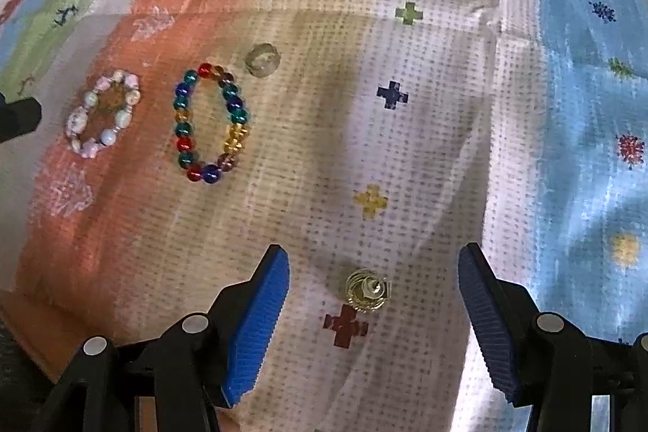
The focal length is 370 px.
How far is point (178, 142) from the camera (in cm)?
17.4
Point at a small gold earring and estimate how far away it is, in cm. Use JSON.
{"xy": [367, 289], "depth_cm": 15.2}
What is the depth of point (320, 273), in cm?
15.6
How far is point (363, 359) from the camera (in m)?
0.14
